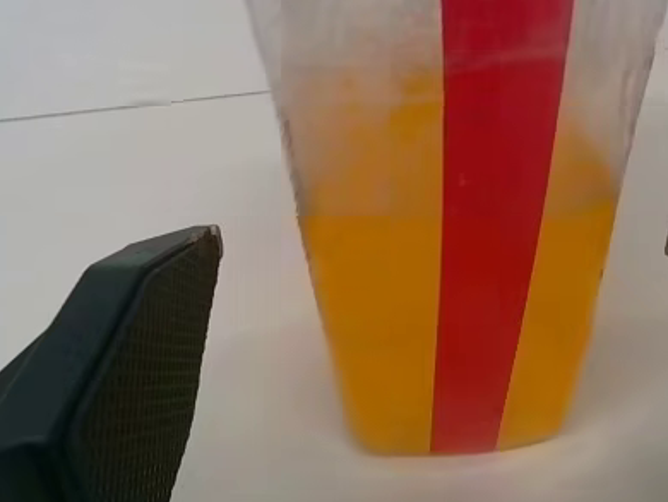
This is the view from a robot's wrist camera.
1. Camera-to-spot at <569, 379> range?
Approximately 4.4 inches.
2. Camera-to-spot at <408, 410> range?
Approximately 4.5 inches.
3. Camera-to-spot at <554, 427> range?
Approximately 4.9 inches.
4. Camera-to-spot at <375, 348> range?
Approximately 4.0 inches.
5. Camera-to-spot at <473, 328> range?
Approximately 3.9 inches.
6. Camera-to-spot at <519, 83> range?
Approximately 2.7 inches.
